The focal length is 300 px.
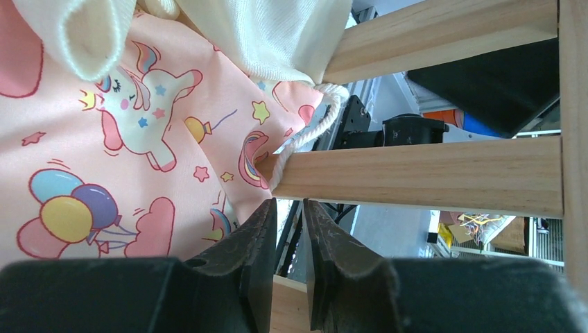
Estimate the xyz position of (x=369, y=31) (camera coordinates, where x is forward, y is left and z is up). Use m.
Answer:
(0.153, -0.038, 0.071)

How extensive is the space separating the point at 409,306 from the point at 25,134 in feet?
0.349

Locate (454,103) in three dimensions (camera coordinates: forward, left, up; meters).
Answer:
(0.199, -0.107, 0.045)

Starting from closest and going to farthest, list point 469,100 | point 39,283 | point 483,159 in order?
point 39,283 → point 483,159 → point 469,100

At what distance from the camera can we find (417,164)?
4.69 inches

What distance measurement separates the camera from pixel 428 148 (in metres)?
0.118

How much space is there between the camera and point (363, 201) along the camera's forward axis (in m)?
0.129

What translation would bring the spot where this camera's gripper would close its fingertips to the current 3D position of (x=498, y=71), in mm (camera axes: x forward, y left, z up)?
(33, -127, 79)

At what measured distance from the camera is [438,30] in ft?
0.425

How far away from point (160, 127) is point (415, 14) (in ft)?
0.412

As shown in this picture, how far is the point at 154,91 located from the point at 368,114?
0.472m

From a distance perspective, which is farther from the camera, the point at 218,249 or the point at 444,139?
the point at 444,139

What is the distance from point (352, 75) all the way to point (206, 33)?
0.079 metres

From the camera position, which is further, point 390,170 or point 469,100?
point 469,100

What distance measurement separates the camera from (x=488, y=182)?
0.103 m

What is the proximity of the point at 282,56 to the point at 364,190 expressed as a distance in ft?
0.259

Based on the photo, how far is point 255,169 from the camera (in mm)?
144

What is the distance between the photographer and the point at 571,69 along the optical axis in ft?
0.307

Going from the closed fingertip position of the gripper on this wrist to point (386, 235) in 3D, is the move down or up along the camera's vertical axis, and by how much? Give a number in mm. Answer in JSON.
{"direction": "down", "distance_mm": 118}

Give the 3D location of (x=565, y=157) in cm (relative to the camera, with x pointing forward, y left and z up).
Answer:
(9.1, -8.3, 0.4)

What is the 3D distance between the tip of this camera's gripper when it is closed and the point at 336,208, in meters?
0.336

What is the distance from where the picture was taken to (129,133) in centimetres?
11.4

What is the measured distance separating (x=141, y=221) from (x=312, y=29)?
118 mm

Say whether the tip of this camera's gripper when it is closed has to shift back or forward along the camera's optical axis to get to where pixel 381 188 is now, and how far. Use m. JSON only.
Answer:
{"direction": "back", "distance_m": 0.023}

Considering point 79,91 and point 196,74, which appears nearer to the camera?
point 79,91

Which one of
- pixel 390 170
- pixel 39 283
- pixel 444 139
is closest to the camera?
pixel 39 283

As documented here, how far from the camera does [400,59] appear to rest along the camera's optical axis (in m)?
0.142
